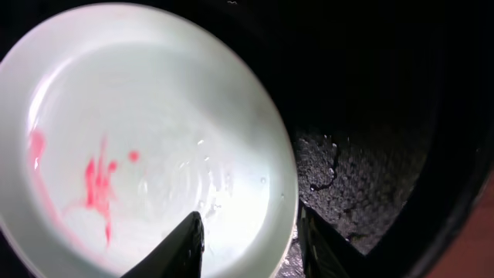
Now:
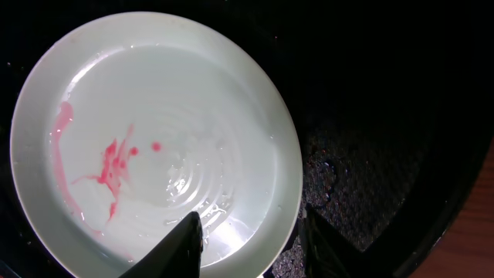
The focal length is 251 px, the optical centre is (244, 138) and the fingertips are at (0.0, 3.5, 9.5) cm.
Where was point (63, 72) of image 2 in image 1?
[19, 96]
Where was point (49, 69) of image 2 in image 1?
[3, 97]
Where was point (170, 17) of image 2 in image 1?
[117, 7]
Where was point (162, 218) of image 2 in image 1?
[159, 231]
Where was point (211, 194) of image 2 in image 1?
[203, 195]
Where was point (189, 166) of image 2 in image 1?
[173, 170]
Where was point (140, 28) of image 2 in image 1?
[87, 27]
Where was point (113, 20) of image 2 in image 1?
[51, 26]
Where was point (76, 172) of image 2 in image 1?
[64, 202]
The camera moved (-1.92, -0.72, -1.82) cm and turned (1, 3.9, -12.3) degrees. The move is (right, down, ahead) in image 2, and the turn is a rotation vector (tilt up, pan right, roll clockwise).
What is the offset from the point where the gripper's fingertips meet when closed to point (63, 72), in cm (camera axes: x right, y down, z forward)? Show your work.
In image 1: (19, 96)
Lens distortion: small
Without the rotation = (19, 96) rotated by (-1, -3.9, 12.3) degrees = (2, 46)
Disparity in x = 2 - 63 = -61 px
Pixels from centre = 2 - 244 = -242 px
Depth = (focal length * move right - pixels from centre * move ahead) / disparity = (251 * (-1.92) - (-242) * (-1.82)) / (-61) = (-481.92 - 440.44) / (-61) = -922.36 / (-61) = 15.1 cm
Right of the camera = (x - centre x) * depth / focal length = (63 - 244) * 15.1 / 251 = -10.9 cm
Down from the camera = (y - centre y) * depth / focal length = (72 - 138) * 15.1 / 251 = -4.0 cm
From the fingertips = (right, down, depth) - fingertips = (-10.9, -4.0, 15.1) - (0.0, 3.5, 9.5) = (-10.9, -7.5, 5.6) cm
Is that point where the fingertips would close? no
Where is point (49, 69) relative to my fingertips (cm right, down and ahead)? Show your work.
In image 1: (3, 97)
Lens distortion: small
Without the rotation = (3, 97) rotated by (-1, -3.9, 12.3) degrees = (-16, 43)
Disparity in x = -16 - 49 = -65 px
Pixels from centre = -16 - 244 = -260 px
Depth = (focal length * move right - pixels from centre * move ahead) / disparity = (251 * (-1.92) - (-260) * (-1.82)) / (-65) = (-481.92 - 473.2) / (-65) = -955.12 / (-65) = 14.7 cm
Right of the camera: about -11.6 cm
Down from the camera: about -4.1 cm
From the fingertips = (right, down, depth) - fingertips = (-11.6, -4.1, 14.7) - (0.0, 3.5, 9.5) = (-11.6, -7.6, 5.2) cm
Is that point where the fingertips would close? no
